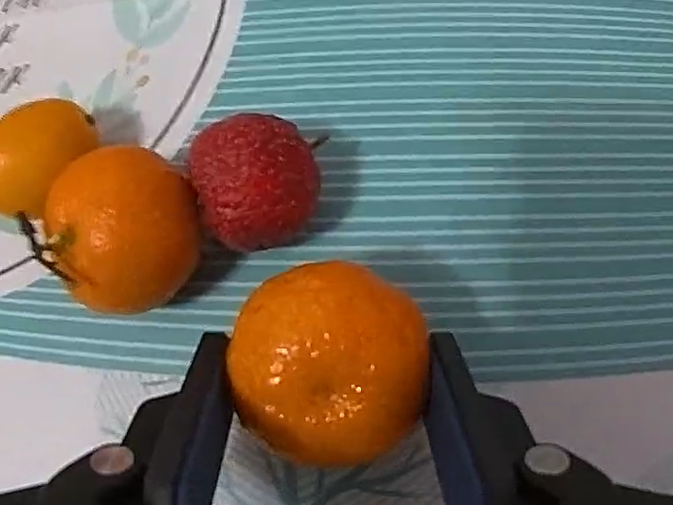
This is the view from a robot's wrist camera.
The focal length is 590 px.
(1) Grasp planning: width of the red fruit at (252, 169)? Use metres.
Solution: 0.027
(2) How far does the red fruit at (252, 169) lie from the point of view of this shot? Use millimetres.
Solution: 126
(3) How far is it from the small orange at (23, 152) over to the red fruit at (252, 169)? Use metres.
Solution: 0.063
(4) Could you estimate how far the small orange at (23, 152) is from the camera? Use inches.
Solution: 5.4
